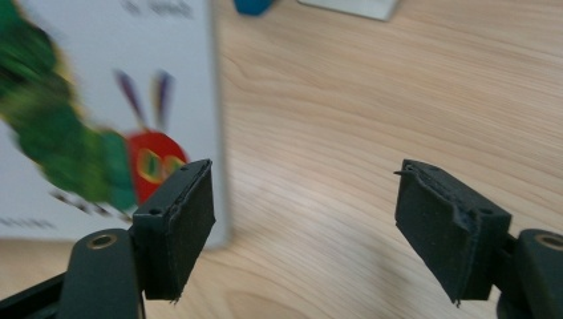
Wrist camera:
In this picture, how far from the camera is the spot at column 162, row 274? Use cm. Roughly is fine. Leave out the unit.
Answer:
6
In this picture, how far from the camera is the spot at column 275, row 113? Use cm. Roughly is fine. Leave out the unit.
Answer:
19
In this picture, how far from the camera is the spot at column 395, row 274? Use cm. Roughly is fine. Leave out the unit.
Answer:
12
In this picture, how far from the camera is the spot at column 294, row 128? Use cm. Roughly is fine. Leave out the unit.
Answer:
18
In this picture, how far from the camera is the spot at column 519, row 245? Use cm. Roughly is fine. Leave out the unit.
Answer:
6
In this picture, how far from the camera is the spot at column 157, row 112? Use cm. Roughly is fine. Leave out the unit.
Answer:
12
